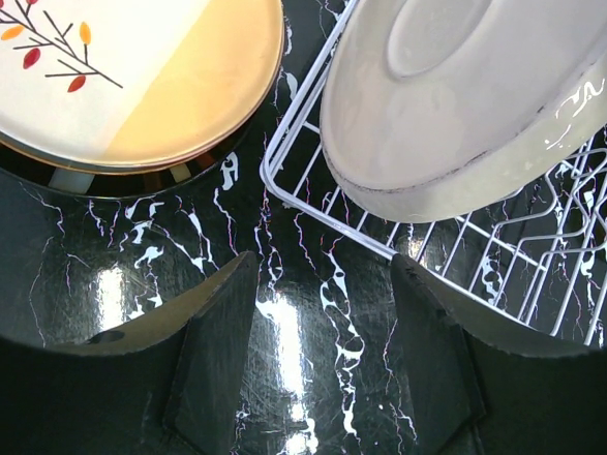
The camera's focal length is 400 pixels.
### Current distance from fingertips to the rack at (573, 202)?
Around 393 mm, I'd say.

